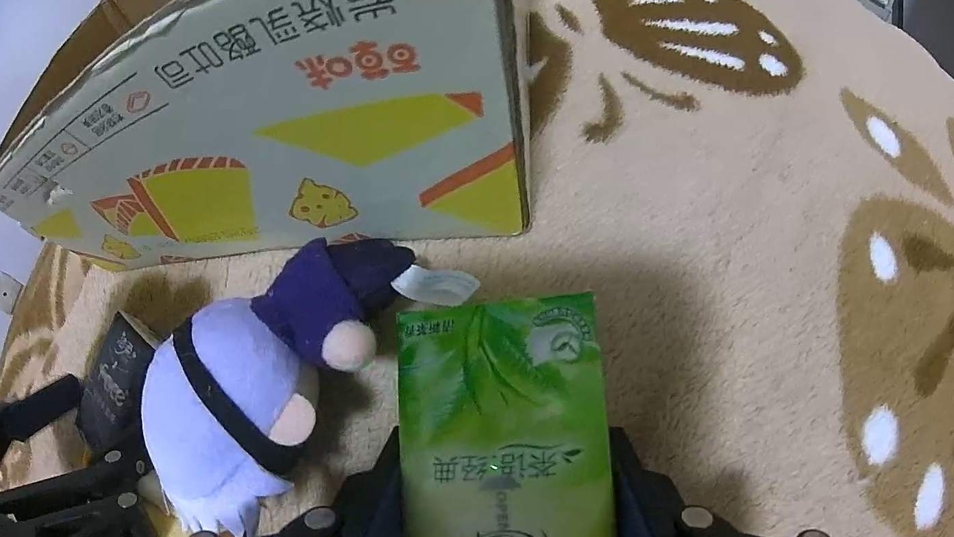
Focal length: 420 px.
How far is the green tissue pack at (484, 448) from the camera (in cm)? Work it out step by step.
Real size ~ 4.9 cm
Edges: (401, 453), (608, 441)
Size in pixels = sqrt((608 - 401)**2 + (453 - 441)**2) = 207 px
Depth = focal length * real size / size in pixels = 420 * 4.9 / 207 = 9.9 cm
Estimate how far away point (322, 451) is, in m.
0.126
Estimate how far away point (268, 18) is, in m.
0.051
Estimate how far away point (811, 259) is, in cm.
12.7
